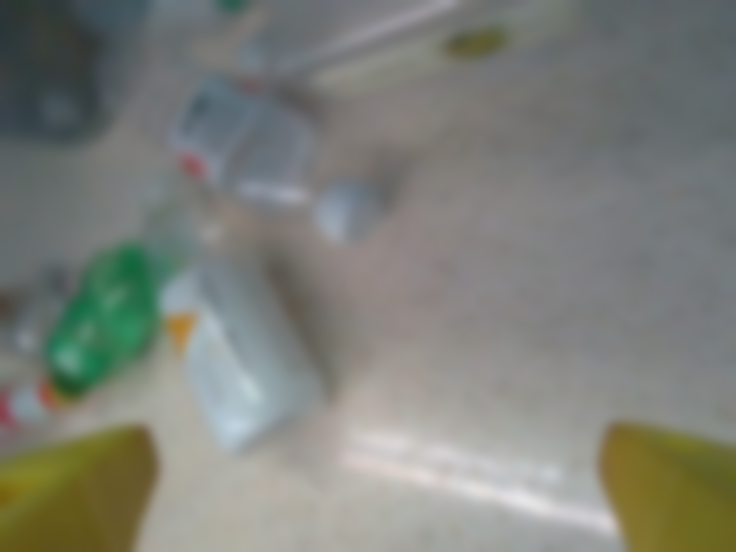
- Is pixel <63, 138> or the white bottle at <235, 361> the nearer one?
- The white bottle at <235, 361>
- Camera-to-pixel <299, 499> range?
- 29.1 centimeters
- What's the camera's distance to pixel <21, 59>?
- 30.3 centimeters
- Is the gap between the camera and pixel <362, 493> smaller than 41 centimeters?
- Yep
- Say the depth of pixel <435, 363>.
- 24.2 centimeters
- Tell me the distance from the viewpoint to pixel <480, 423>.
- 23.0 centimeters
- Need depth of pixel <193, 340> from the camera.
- 23.9 centimeters
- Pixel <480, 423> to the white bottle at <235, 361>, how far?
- 12.9 centimeters
